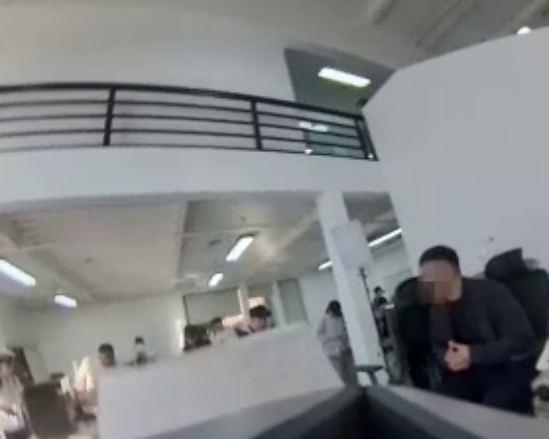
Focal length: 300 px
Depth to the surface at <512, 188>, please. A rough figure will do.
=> It's 178 centimetres away.
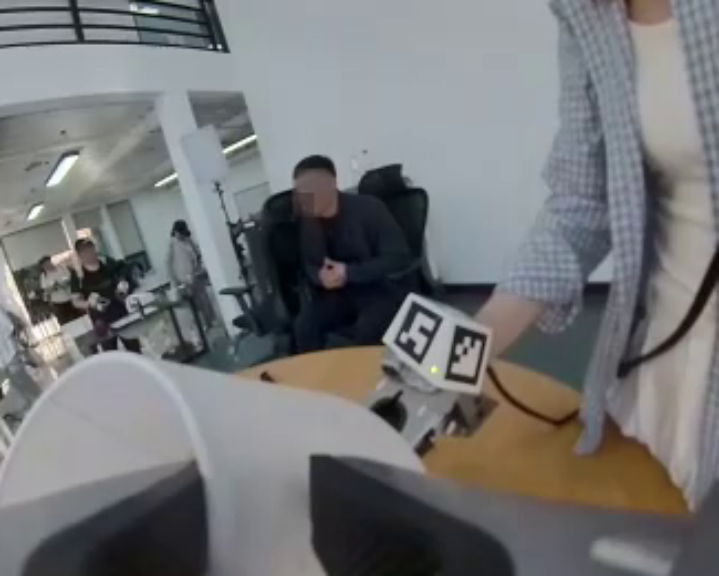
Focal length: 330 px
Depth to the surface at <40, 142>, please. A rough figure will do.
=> It's 202 centimetres away.
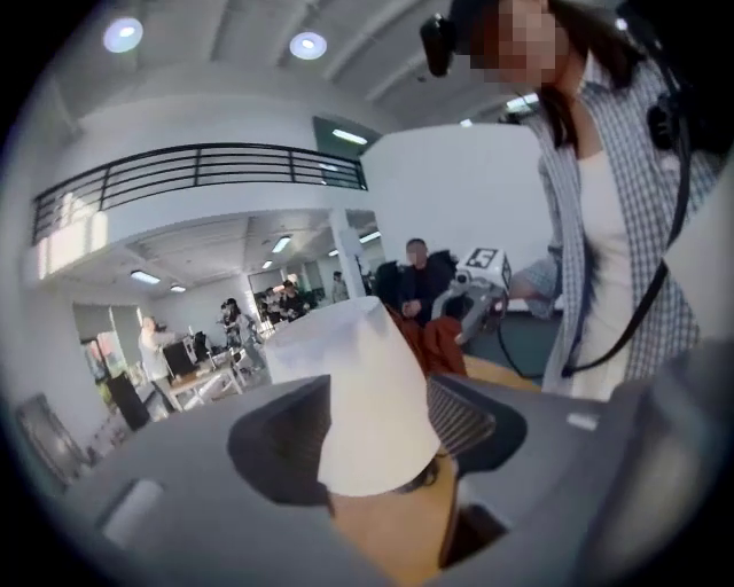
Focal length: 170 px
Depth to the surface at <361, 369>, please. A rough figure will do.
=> It's 13 centimetres away.
